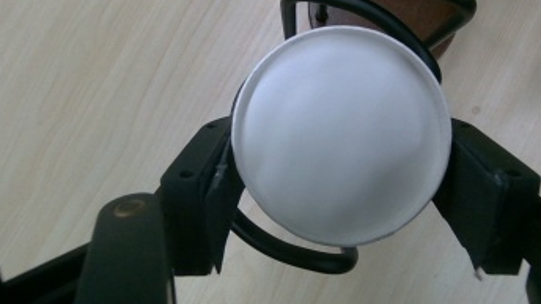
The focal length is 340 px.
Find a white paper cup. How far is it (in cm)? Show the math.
Pixel: (342, 134)
Edges: (275, 49), (408, 220)
Span in the image = √((408 − 275)² + (220 − 49)²) = 217 px
Actual span ≈ 5.2 cm
Distance from the camera = focal length × actual span ÷ span in the image = 340 × 5.2 ÷ 217 = 8.1 cm
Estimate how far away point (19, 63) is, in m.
0.245
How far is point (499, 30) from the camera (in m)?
0.248
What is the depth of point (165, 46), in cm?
24.6
